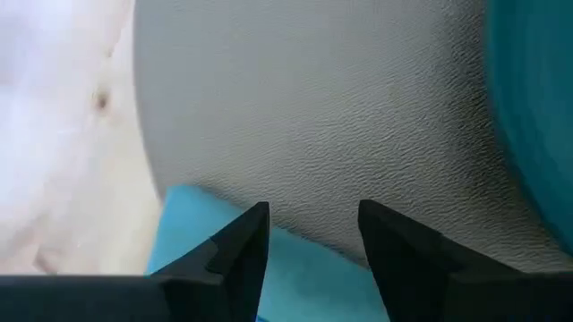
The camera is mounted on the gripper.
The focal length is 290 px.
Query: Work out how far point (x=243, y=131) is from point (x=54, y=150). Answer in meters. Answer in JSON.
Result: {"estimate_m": 0.110}
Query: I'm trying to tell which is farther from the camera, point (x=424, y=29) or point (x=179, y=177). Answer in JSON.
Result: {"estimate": "point (x=179, y=177)"}
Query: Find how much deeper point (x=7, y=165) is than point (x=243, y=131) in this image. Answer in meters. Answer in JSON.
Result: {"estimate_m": 0.033}
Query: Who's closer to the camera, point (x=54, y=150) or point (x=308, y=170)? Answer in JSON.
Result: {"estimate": "point (x=308, y=170)"}
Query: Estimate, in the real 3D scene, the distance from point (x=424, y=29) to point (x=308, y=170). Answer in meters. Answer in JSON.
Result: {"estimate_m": 0.071}
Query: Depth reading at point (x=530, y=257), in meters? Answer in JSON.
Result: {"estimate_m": 0.105}
